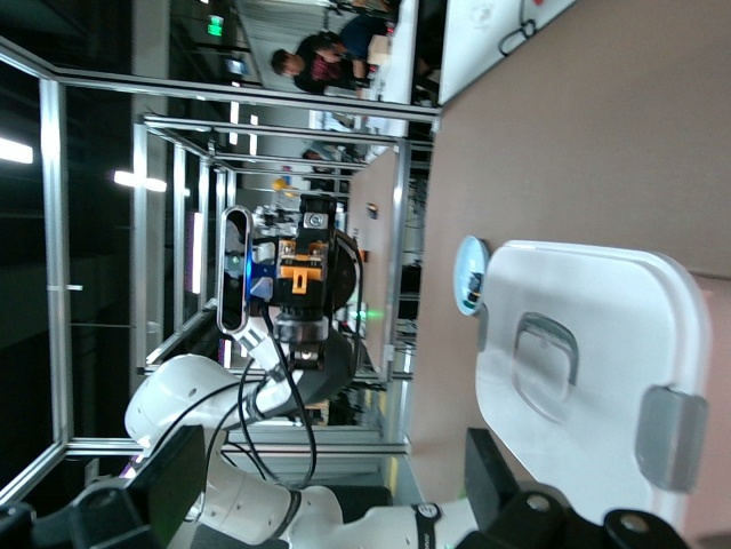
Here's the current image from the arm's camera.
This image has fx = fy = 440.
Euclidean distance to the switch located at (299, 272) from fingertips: 21 centimetres
